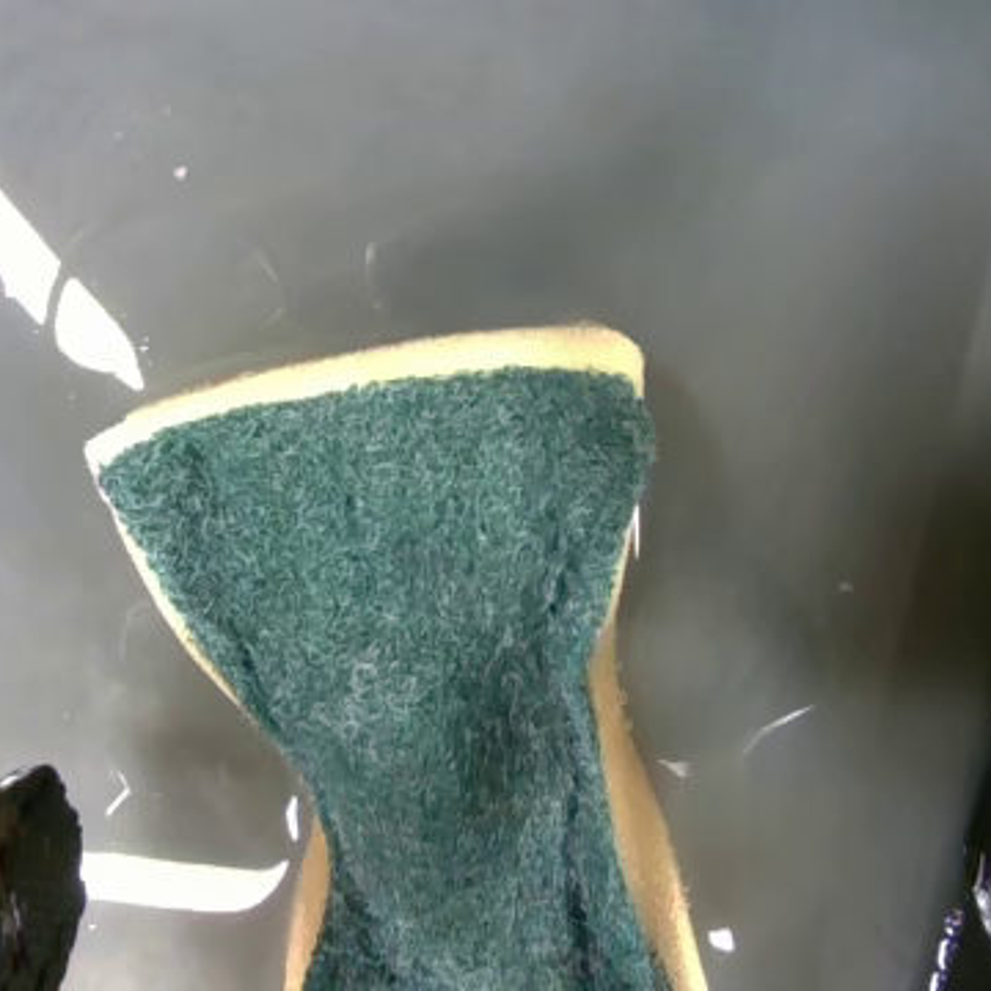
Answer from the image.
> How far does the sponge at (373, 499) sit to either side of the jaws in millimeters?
13 mm to the left
